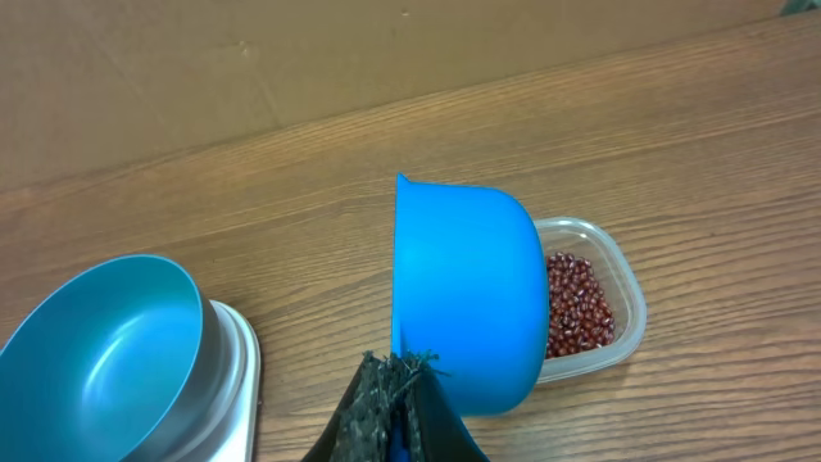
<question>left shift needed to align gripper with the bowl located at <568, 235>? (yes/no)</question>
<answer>no</answer>
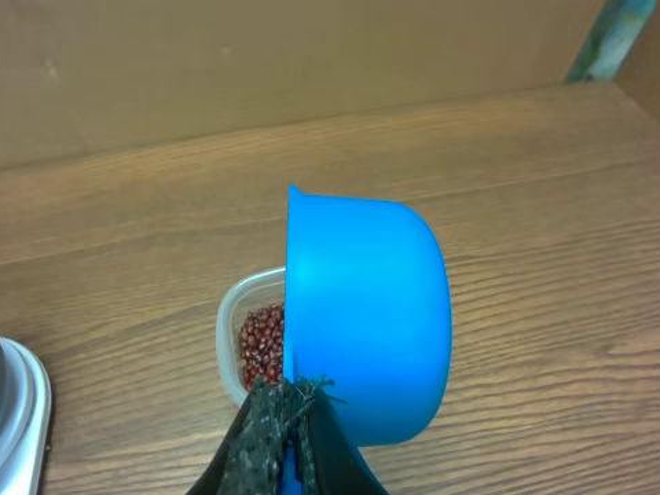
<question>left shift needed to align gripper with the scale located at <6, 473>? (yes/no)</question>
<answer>yes</answer>
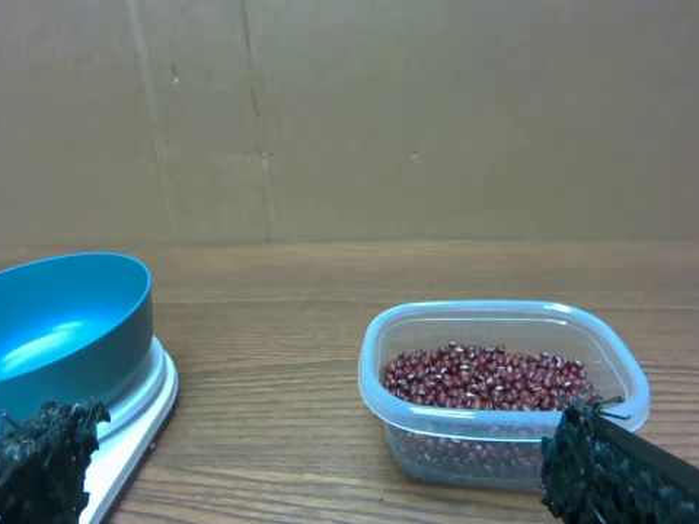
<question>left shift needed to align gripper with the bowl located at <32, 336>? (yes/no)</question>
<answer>yes</answer>
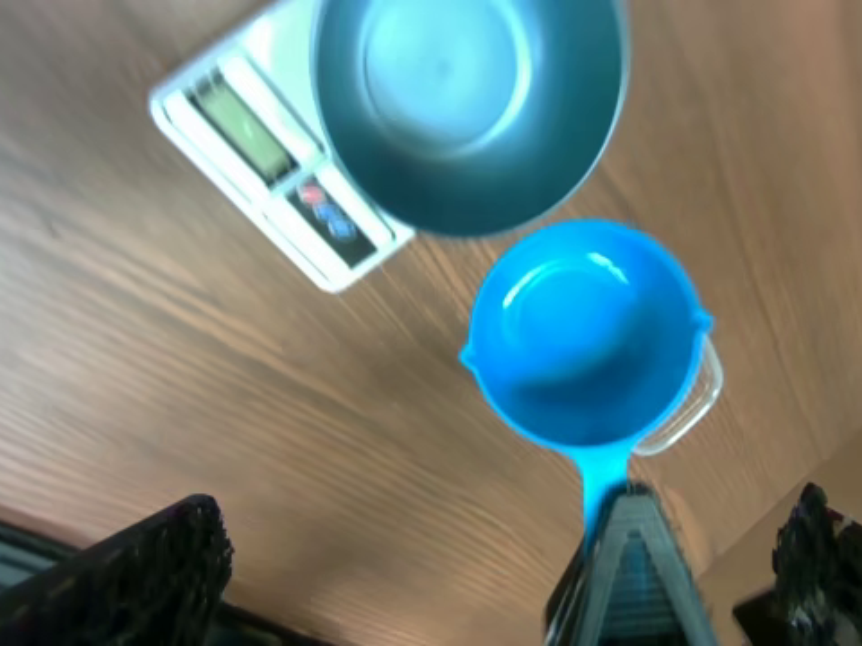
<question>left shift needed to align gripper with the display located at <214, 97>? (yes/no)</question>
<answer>yes</answer>
